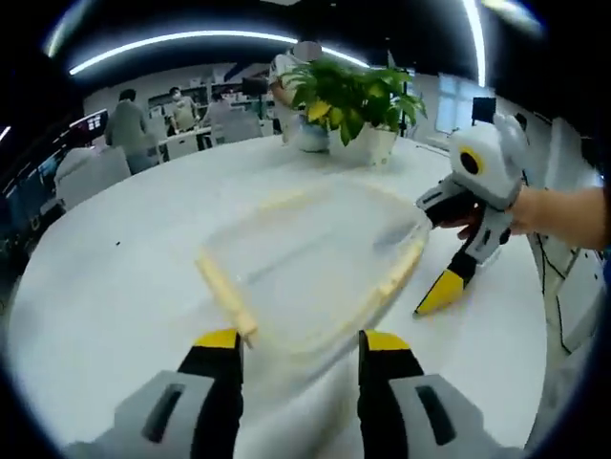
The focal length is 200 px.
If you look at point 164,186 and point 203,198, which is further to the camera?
point 164,186

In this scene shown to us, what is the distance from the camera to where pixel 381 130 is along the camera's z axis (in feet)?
1.408

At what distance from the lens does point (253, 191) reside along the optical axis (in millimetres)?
362

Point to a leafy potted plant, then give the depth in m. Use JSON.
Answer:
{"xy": [355, 100], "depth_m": 0.391}

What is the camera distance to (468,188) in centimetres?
15.9

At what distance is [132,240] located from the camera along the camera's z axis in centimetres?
23.7

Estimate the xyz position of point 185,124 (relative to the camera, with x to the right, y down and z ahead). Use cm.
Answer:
(-234.2, -221.3, 305.2)

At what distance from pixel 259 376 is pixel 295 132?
707 mm

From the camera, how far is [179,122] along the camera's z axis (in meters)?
2.970

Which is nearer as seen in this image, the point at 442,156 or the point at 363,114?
the point at 363,114

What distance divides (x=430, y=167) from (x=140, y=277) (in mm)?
828

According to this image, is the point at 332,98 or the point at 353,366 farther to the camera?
the point at 332,98

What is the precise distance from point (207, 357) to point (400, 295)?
0.565 ft

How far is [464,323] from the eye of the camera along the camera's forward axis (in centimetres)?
13.7

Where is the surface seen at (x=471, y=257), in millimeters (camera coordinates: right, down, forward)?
(149, 19, 133)

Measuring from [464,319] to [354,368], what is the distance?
4.95 inches

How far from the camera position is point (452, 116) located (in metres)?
3.048

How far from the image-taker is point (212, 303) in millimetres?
165

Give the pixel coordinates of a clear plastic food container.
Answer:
(320, 264)
